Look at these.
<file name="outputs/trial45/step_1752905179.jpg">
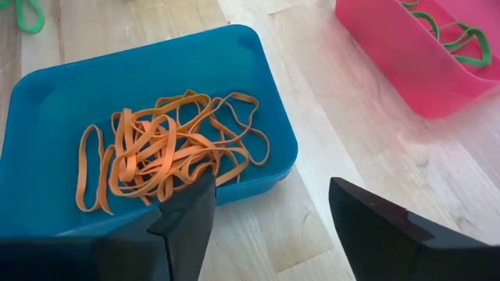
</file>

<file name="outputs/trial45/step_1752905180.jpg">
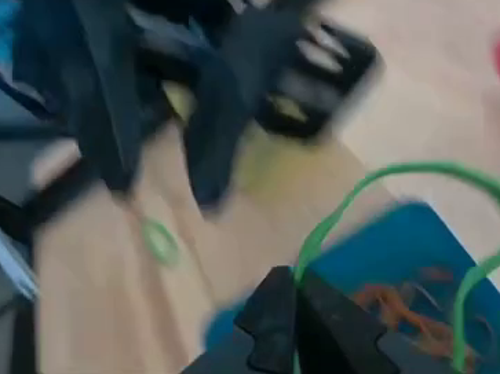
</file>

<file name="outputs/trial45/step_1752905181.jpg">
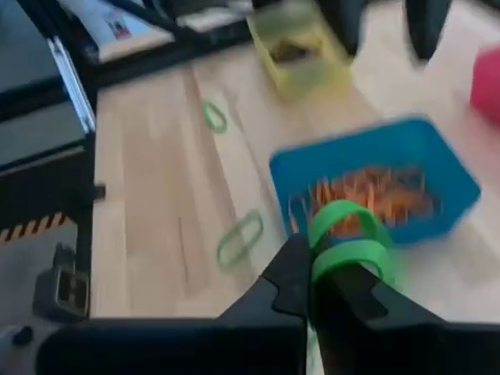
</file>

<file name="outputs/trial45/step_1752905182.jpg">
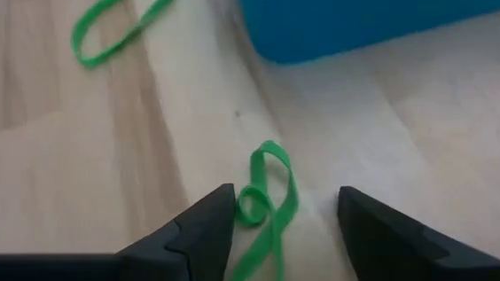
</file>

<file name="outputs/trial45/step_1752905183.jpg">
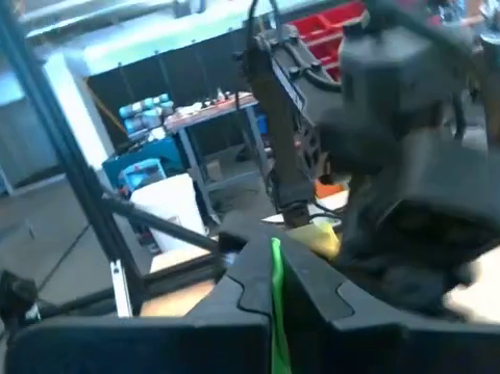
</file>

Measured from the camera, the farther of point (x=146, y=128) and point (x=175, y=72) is point (x=175, y=72).
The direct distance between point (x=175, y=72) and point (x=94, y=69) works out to 1.209 m.
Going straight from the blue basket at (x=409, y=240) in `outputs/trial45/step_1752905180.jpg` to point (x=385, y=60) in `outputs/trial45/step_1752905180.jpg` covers 0.242 m.
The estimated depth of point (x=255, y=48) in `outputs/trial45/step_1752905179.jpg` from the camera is 0.200 m.
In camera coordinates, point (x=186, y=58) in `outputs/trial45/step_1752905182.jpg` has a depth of 0.145 m.
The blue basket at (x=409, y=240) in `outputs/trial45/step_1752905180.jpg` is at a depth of 0.316 m.
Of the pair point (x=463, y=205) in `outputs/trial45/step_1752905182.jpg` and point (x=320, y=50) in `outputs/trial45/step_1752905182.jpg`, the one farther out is point (x=320, y=50) in `outputs/trial45/step_1752905182.jpg`.
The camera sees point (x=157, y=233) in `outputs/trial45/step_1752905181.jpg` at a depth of 0.427 m.
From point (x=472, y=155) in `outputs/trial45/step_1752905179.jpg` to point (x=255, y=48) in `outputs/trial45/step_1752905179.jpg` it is 0.202 m.
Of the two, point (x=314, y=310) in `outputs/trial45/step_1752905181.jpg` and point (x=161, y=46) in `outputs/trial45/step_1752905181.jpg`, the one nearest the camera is point (x=314, y=310) in `outputs/trial45/step_1752905181.jpg`.
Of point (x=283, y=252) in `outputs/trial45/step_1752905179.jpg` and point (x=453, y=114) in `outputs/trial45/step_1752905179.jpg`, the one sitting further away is point (x=453, y=114) in `outputs/trial45/step_1752905179.jpg`.
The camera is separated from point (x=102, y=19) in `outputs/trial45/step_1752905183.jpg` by 4.359 m.
